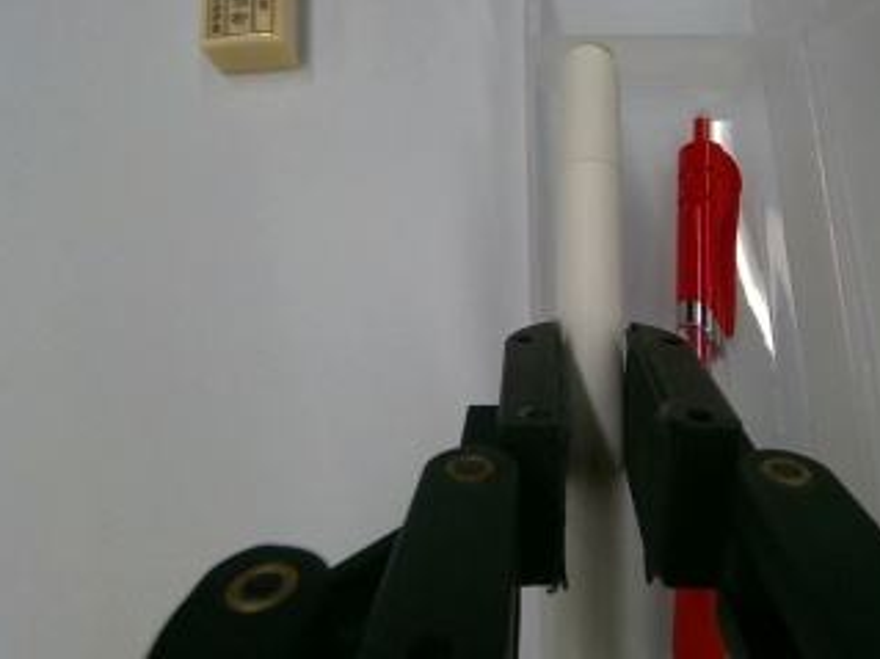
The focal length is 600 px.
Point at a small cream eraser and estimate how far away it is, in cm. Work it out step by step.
Position in the image: (238, 56)
Endpoints: (202, 35), (296, 35)
Span in pixels = 296 - 202 = 94 px
Real span ≈ 2.4 cm
Depth = focal length · real span / span in pixels = 600 · 2.4 / 94 = 15.3 cm
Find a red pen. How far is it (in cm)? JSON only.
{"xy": [710, 169], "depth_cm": 15.2}
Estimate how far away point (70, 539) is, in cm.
14.2
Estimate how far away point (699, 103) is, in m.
0.169
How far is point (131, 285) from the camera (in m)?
0.156
